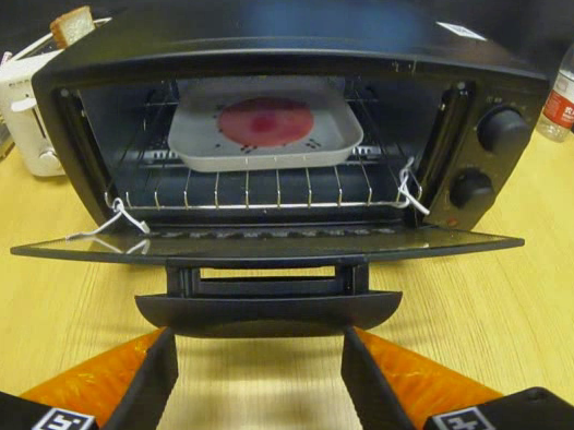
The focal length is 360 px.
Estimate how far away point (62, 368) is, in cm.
20.6
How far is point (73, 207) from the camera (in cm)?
32.8
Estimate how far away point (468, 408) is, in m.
0.07
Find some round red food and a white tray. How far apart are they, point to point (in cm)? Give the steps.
Round red food: at (264, 121), depth: about 28.8 cm
White tray: at (211, 154), depth: about 25.1 cm
Gap across the image: about 5.3 cm
Depth gap = 28.8 - 25.1 = 3.7 cm
Total distance = sqrt(gap across the image^2 + depth gap^2) = sqrt(5.3^2 + 3.7^2) = 6.5 cm
